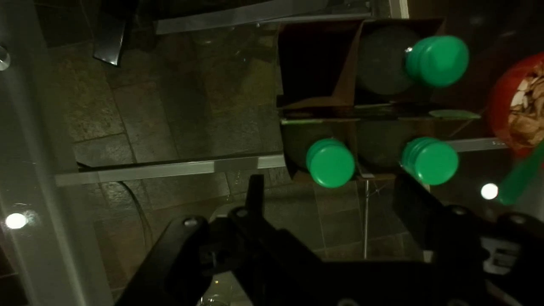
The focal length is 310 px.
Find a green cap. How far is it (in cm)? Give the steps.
Pixel: (329, 157)
Endpoints: (319, 140), (341, 185)
Span in the image = √((341 − 319)² + (185 − 140)²) = 50 px
True span ≈ 2.8 cm
Depth = focal length × true span / span in the image = 310 × 2.8 / 50 = 17.4 cm
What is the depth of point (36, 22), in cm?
30.7
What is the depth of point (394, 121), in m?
0.177
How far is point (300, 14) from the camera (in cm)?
81.4
